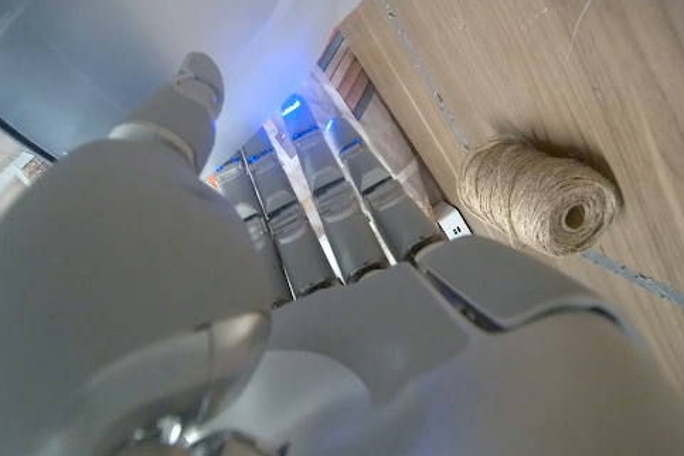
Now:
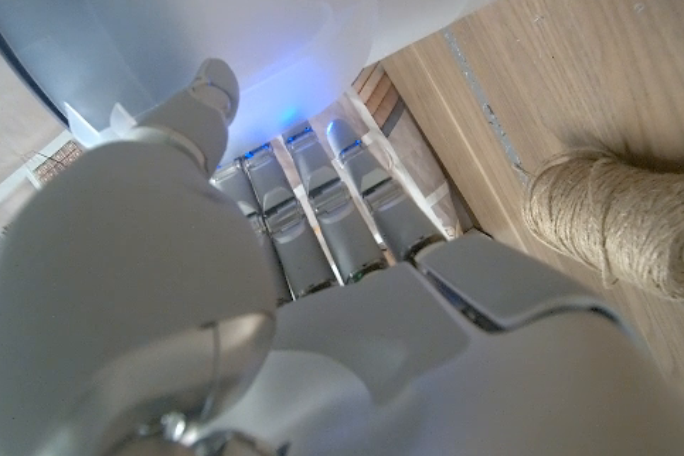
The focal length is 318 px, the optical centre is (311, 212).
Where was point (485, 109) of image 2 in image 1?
[436, 97]
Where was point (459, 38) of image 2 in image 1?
[409, 35]
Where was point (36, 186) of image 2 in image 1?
[25, 183]
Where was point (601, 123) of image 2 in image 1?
[515, 115]
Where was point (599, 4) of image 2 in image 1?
[499, 22]
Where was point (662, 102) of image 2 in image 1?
[549, 101]
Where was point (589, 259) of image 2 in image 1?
[504, 228]
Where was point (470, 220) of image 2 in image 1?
[439, 194]
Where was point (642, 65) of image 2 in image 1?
[533, 72]
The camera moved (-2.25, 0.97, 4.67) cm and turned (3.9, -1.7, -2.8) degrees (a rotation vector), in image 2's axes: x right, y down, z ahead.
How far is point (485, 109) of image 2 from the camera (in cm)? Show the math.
Match in image 1: (436, 97)
Lens distortion: small, but non-square pixels can throw off triangulation
Depth ≈ 37.5 cm
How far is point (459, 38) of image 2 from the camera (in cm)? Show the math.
Match in image 1: (409, 35)
Lens distortion: small, but non-square pixels can throw off triangulation
Depth ≈ 34.0 cm
